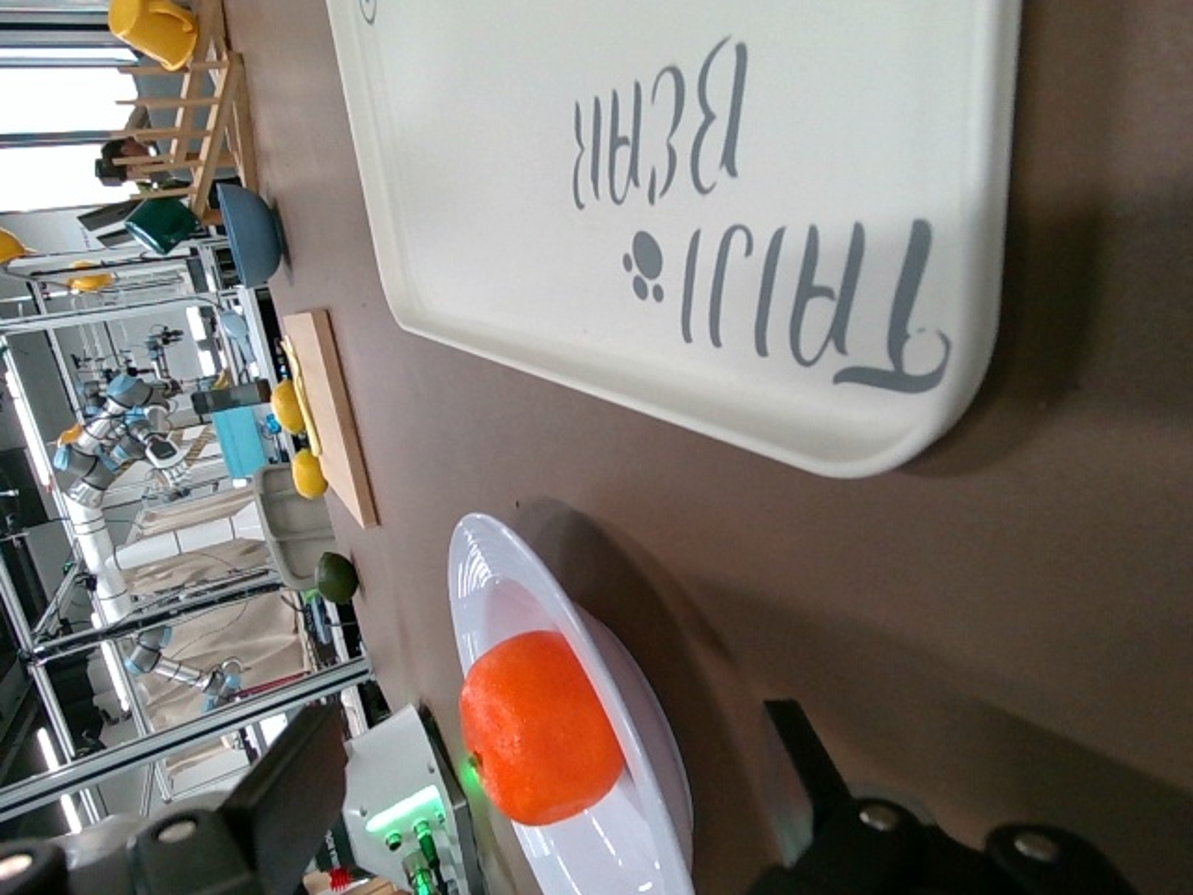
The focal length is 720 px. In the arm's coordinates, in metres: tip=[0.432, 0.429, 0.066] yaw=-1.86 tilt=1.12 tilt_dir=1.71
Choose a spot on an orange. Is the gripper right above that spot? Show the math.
Orange: pixel (541, 737)
Going straight down, the gripper lands at: (776, 618)
Error right in the image ≈ -0.062 m
Error up in the image ≈ -0.086 m
Image right, in the arm's axes = (cos(yaw), sin(yaw)) = (cos(-1.86), sin(-1.86)) = (-0.285, -0.958)
Image up, in the arm's axes = (-sin(yaw), cos(yaw)) = (0.958, -0.285)
Move = error right × image right + error up × image up = -0.062 × (-0.285, -0.958) + (-0.086) × (0.958, -0.285) = (-0.065, 0.084) m
Target = tip + move = (0.432, 0.429) + (-0.065, 0.084) = (0.367, 0.513) m
Length of the move = √((-0.065)² + 0.084²) = 0.106 m
Lined up (within 0.02 m)? 0.106 ≥ 0.02, so no
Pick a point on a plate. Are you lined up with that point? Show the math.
Plate: pixel (627, 843)
Going straight down, the gripper lands at: (776, 618)
Error right in the image ≈ -0.054 m
Error up in the image ≈ -0.163 m
Image right, in the arm's axes = (cos(yaw), sin(yaw)) = (cos(-1.86), sin(-1.86)) = (-0.285, -0.958)
Image up, in the arm's axes = (-sin(yaw), cos(yaw)) = (0.958, -0.285)
Move = error right × image right + error up × image up = -0.054 × (-0.285, -0.958) + (-0.163) × (0.958, -0.285) = (-0.141, 0.098) m
Target = tip + move = (0.432, 0.429) + (-0.141, 0.098) = (0.291, 0.527) m
Length of the move = √((-0.141)² + 0.098²) = 0.172 m
Lined up (within 0.02 m)? 0.172 ≥ 0.02, so no
